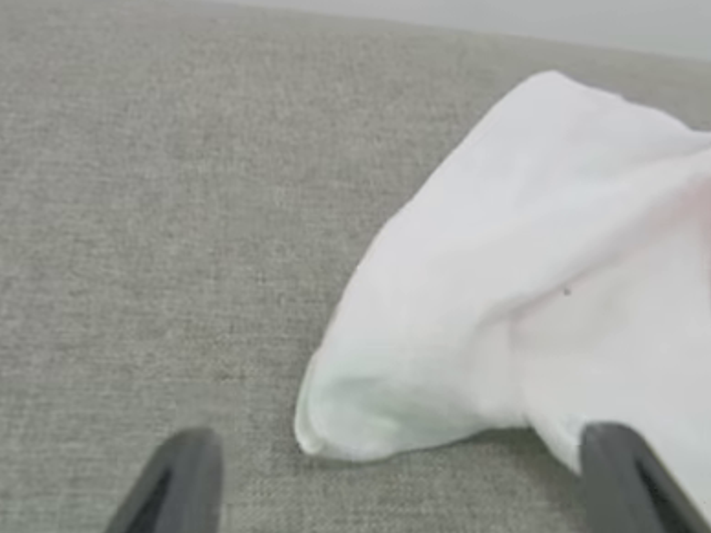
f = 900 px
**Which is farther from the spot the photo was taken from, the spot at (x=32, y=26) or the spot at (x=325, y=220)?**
the spot at (x=32, y=26)

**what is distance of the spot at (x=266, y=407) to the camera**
17 centimetres

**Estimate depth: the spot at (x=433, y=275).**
16 centimetres

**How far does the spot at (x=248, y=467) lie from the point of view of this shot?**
16 centimetres

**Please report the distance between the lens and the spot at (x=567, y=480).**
16 centimetres

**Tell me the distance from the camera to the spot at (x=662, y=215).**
19 centimetres

